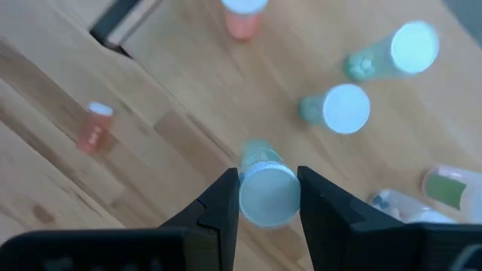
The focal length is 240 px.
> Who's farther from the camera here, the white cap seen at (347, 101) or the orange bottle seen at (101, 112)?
the orange bottle
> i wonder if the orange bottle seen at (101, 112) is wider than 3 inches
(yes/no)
no
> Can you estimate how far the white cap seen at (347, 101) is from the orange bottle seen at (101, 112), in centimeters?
~29 centimeters
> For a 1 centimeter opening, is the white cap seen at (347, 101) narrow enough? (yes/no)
no
